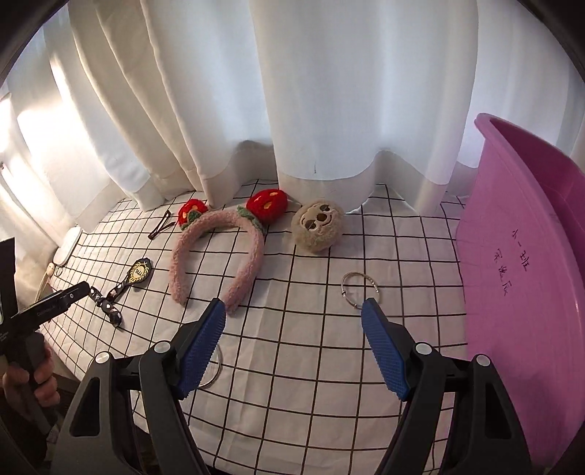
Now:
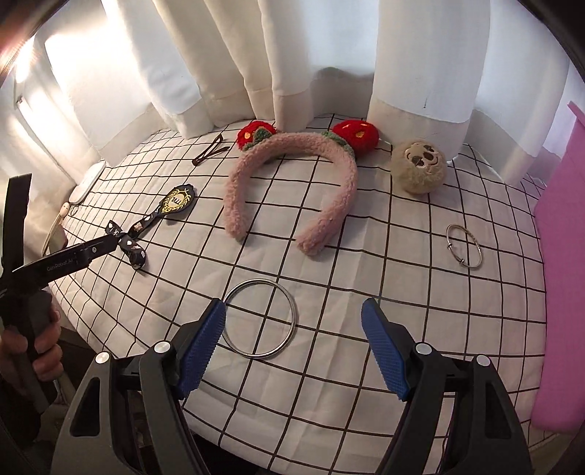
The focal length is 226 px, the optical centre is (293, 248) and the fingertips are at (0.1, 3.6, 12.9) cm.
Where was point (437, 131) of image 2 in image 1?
[333, 189]
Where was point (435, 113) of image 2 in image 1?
[326, 175]
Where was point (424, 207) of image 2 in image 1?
[323, 261]
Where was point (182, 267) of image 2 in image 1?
[147, 325]
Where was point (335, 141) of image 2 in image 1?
[245, 217]
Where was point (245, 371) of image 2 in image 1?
[193, 396]
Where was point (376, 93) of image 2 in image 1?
[278, 165]
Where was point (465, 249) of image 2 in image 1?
[362, 292]
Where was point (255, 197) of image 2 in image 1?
[192, 269]
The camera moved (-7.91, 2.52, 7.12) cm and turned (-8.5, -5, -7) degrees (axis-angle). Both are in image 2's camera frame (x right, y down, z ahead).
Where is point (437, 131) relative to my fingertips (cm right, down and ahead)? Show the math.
Same point in image 1: (333, 189)
Lens distortion: too large to triangulate
Depth by eye: about 20.1 cm
Right of the camera: about 17.2 cm
Down from the camera: about -14.0 cm
From the fingertips = (right, down, depth) - fingertips = (17.2, -14.0, 20.1) - (0.1, 3.6, 12.9) = (17.1, -17.6, 7.2) cm
Between the fingers? no
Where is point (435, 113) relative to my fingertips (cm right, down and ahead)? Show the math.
Same point in image 1: (326, 175)
Lens distortion: too large to triangulate
Depth by eye: about 18.2 cm
Right of the camera: about 15.9 cm
Down from the camera: about -15.2 cm
From the fingertips = (right, down, depth) - fingertips = (15.9, -15.2, 18.2) - (0.1, 3.6, 12.9) = (15.8, -18.8, 5.3) cm
Between the fingers? no
